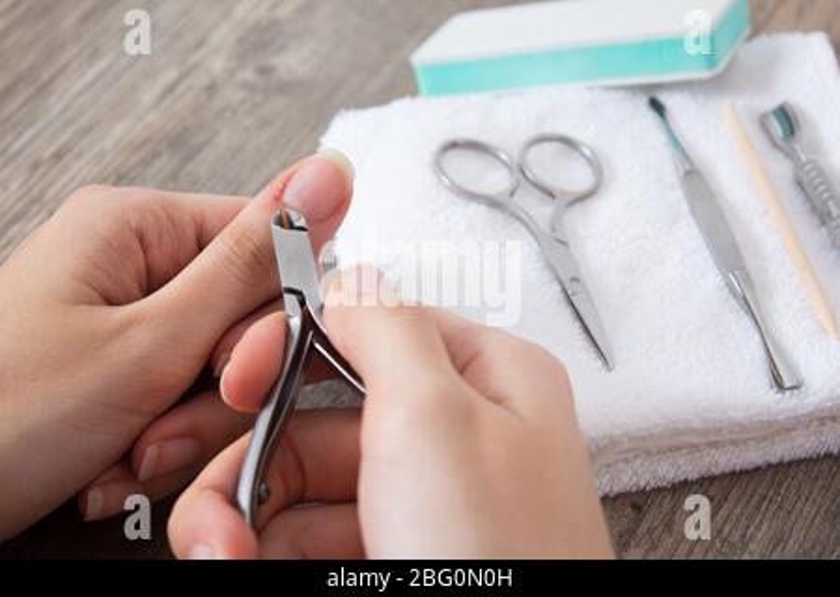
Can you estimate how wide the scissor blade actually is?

About 0.8cm, judging by the image.

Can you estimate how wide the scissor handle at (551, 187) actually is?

About 3.1cm, judging by the image.

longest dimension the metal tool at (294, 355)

I make the metal tool at (294, 355) about 8.5cm.

